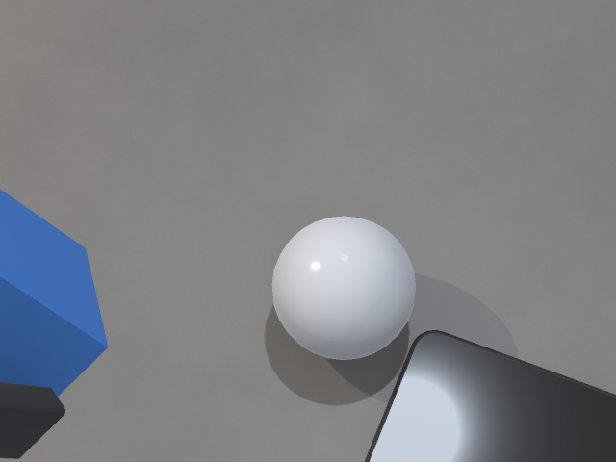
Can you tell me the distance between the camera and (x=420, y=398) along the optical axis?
679 millimetres

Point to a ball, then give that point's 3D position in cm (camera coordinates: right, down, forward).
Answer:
[344, 288], at (1.4, 2.2, 65.0)

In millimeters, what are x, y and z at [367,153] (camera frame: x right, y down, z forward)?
(25, -33, 736)

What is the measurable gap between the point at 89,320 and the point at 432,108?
0.831ft

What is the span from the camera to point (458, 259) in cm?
71.4

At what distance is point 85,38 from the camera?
0.762 meters

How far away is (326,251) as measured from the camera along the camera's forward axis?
655 mm

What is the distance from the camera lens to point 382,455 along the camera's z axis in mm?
669

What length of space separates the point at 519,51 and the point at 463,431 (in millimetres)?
182

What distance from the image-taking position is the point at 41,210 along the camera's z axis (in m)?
0.726

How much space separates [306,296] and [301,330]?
0.051ft

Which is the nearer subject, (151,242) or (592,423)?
(592,423)

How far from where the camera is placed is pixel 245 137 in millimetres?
740

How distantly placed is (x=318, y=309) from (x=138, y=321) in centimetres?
9.0

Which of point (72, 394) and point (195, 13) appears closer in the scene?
point (72, 394)

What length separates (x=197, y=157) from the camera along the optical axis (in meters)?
0.736

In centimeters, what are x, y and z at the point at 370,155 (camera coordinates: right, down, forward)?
(2.7, -3.2, 73.6)

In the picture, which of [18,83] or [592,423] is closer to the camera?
[592,423]
